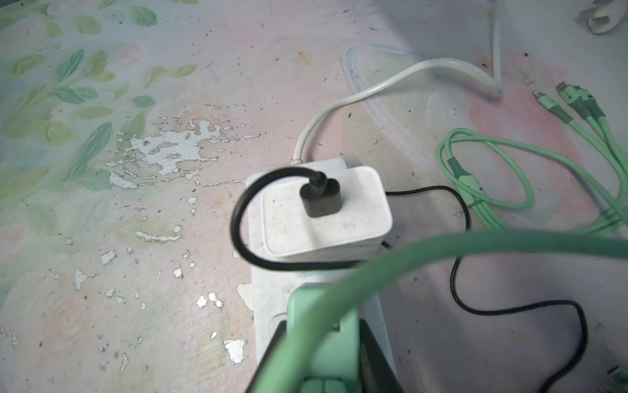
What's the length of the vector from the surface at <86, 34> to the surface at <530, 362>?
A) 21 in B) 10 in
A) 21 in
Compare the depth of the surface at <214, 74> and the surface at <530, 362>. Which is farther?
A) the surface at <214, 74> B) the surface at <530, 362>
A) the surface at <214, 74>
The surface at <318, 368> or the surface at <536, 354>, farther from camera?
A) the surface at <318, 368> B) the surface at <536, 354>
B) the surface at <536, 354>
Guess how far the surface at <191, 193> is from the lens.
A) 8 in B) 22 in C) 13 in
A) 8 in
